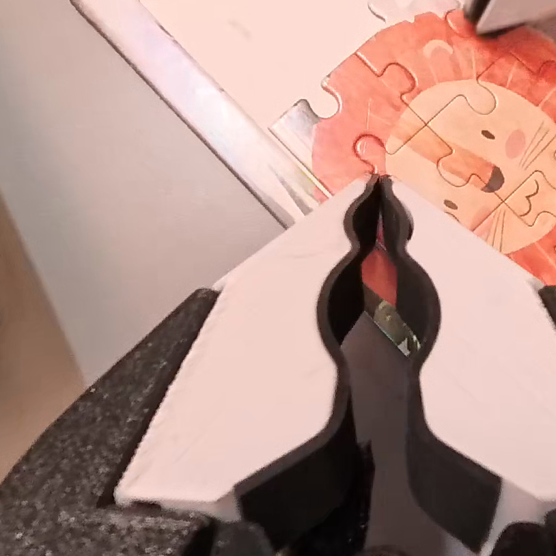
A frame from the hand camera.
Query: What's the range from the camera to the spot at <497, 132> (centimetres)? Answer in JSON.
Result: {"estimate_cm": 14.7}
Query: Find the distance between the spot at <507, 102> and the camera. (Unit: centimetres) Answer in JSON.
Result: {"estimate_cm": 14.7}
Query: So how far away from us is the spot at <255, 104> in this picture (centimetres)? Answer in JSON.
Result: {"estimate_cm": 16.3}
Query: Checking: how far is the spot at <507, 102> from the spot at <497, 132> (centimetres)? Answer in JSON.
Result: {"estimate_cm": 1.0}
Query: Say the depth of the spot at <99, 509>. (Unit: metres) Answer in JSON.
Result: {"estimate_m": 0.070}
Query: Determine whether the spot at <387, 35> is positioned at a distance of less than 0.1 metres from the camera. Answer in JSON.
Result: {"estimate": false}
